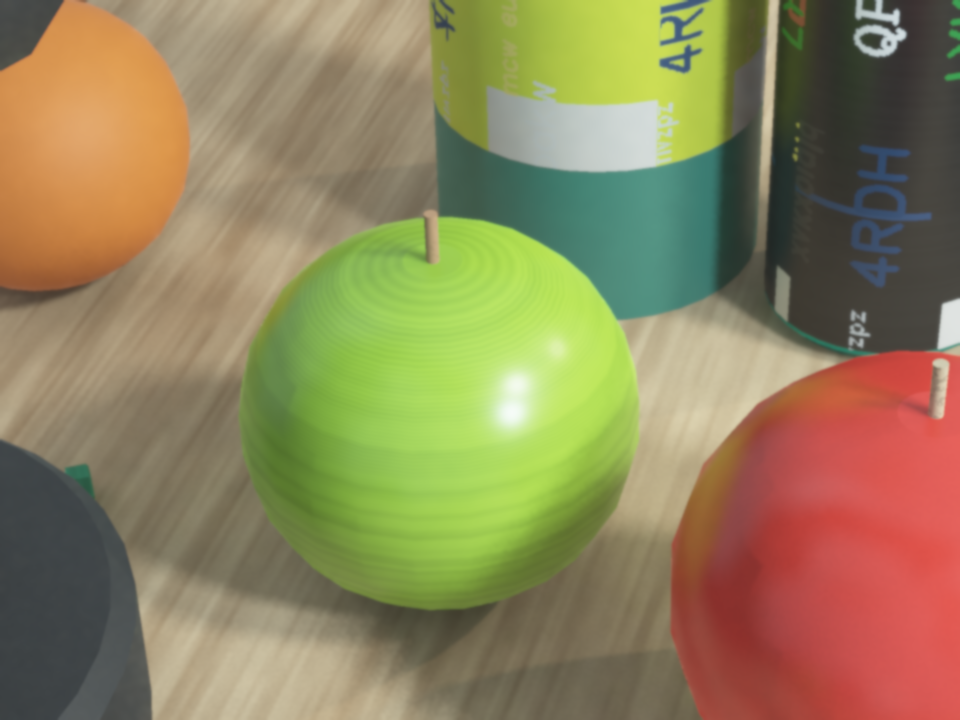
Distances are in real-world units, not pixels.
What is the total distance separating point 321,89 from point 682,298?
0.14 meters

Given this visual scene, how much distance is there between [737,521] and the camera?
38.8 cm

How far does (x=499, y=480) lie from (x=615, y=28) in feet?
0.39

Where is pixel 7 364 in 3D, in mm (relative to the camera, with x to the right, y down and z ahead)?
(-106, 1, 536)

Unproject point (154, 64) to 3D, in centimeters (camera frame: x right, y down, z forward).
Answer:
(-7.3, -6.7, 54.0)

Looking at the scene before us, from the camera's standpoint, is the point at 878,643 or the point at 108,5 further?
the point at 108,5

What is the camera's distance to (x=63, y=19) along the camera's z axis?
0.53m

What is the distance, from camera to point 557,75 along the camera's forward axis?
1.661 feet

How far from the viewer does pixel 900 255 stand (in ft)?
1.66

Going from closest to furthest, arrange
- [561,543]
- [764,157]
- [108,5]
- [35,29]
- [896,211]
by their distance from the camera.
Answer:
[35,29] < [561,543] < [896,211] < [764,157] < [108,5]

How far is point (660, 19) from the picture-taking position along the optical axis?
0.50 metres

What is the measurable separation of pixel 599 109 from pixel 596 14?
2.3 centimetres

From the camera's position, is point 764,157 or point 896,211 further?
point 764,157

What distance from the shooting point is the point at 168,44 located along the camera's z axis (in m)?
0.65

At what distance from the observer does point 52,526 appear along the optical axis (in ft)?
1.43

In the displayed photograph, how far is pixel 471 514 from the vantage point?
0.43m

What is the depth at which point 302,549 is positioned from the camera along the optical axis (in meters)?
0.45

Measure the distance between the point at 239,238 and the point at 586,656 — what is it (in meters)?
0.17

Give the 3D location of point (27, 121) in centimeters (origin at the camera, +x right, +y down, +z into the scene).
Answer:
(-9.7, -5.1, 51.7)

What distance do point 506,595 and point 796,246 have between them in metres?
0.12

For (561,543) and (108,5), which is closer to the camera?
(561,543)

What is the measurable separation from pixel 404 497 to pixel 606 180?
122 mm

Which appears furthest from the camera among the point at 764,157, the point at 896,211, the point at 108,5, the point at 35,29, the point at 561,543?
the point at 108,5
